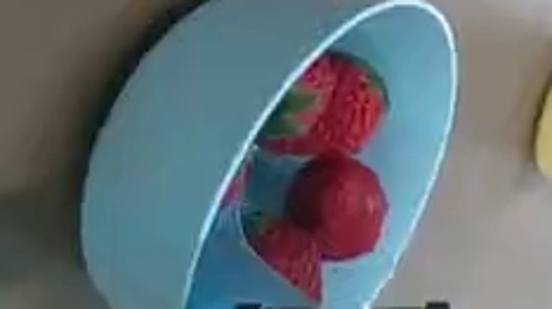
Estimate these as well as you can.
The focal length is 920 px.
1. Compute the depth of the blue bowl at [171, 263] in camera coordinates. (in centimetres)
18.9 centimetres
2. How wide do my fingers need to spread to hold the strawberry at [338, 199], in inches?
1.1 inches
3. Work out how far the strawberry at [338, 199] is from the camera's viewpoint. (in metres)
0.247 metres
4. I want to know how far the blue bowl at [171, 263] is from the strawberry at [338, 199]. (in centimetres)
6.5 centimetres
